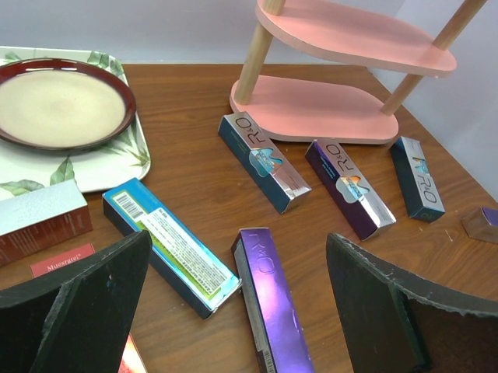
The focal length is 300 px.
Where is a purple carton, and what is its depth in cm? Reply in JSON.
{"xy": [282, 353], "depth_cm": 30.4}
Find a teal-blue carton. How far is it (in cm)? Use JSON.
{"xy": [191, 268], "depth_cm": 33.6}
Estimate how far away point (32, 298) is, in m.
0.070
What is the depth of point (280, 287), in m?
0.345
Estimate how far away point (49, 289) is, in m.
0.077
